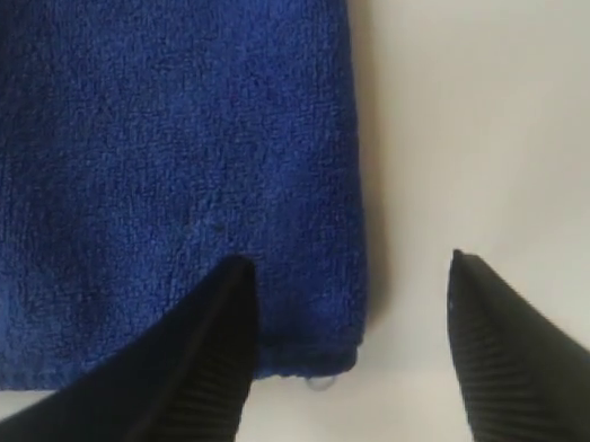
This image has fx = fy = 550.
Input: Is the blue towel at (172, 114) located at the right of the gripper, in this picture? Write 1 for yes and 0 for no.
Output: 0
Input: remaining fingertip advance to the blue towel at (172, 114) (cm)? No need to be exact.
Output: Close to 4 cm.
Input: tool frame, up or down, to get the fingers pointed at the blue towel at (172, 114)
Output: You'd move up.
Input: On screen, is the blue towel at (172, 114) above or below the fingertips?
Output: In the 2D image, the blue towel at (172, 114) is above the fingertips.
